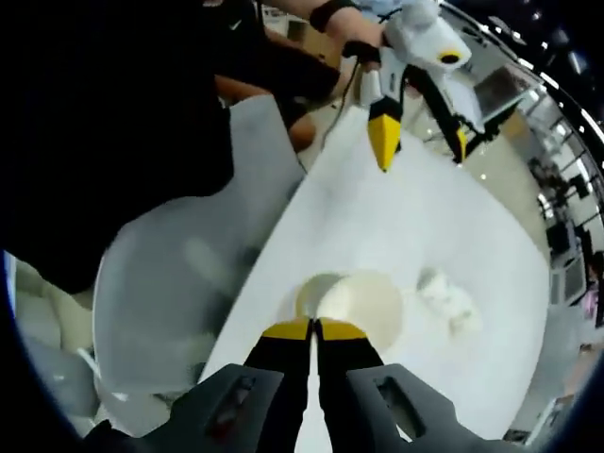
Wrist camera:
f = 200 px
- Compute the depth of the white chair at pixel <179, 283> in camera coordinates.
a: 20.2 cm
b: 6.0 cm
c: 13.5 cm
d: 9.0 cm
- a: 20.2 cm
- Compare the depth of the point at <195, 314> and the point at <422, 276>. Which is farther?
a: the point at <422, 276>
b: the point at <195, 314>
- a: the point at <422, 276>
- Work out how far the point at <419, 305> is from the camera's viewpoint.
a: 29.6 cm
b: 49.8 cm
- a: 29.6 cm
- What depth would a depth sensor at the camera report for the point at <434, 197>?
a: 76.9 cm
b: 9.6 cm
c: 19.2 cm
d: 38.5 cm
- d: 38.5 cm
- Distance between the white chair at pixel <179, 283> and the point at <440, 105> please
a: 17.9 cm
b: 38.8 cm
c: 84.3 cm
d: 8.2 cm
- b: 38.8 cm
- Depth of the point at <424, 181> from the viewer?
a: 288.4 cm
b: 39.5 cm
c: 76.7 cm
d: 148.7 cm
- b: 39.5 cm
